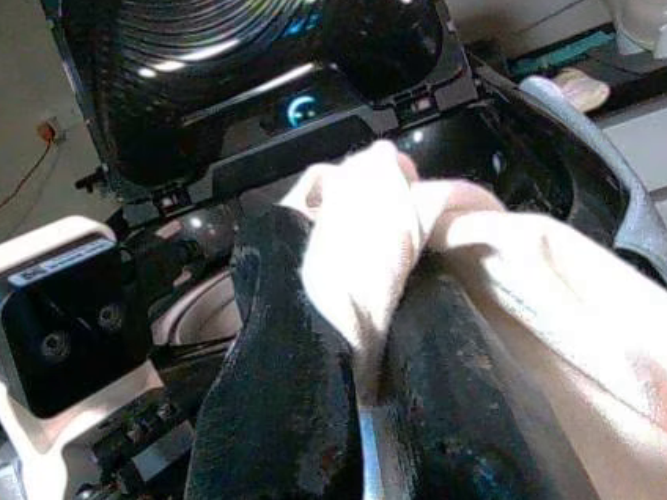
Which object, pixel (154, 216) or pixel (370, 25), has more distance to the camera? Pixel (154, 216)
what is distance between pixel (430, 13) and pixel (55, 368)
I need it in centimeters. Roughly 64 cm
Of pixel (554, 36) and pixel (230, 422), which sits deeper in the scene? Pixel (554, 36)
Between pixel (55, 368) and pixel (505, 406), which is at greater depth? Pixel (55, 368)
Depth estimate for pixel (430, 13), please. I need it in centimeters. Roughly 71 cm
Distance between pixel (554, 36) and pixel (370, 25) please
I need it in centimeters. Roughly 82 cm
